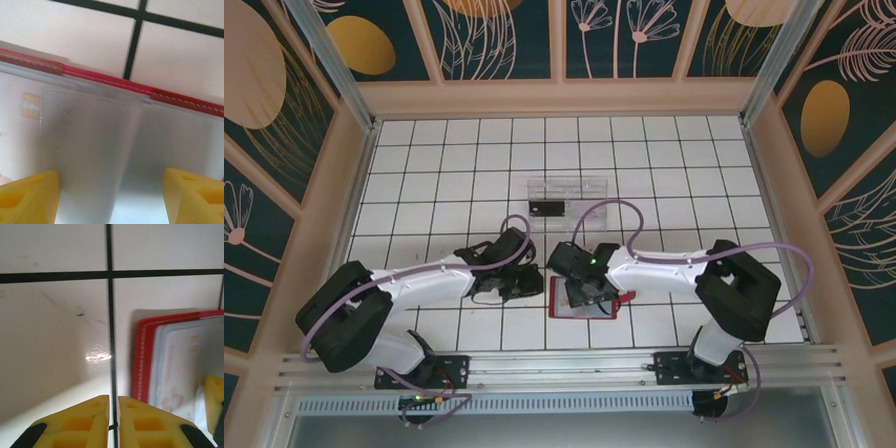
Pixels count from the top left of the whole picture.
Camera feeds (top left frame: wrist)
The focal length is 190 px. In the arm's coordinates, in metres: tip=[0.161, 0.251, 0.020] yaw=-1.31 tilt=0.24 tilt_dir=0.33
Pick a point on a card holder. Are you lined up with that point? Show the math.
Card holder: at (96, 93)
Spot straight below the gripper: (110, 176)
Gap right in the picture ~ -0.006 m
Gap up in the picture ~ 0.042 m
Picture right, in the arm's axes = (cos(yaw), sin(yaw)) = (cos(-1.31), sin(-1.31)) = (0.258, -0.966)
Picture up, in the arm's axes = (-sin(yaw), cos(yaw)) = (0.966, 0.258)
Move = gap right * picture right + gap up * picture up = -0.006 * (0.258, -0.966) + 0.042 * (0.966, 0.258) = (0.039, 0.017) m
Target = tip + move = (0.161, 0.251) + (0.039, 0.017) = (0.200, 0.268) m
Length of the move = sqrt(0.039**2 + 0.017**2) = 0.043 m
Lined up (within 0.02 m)? 0.043 >= 0.02, so no
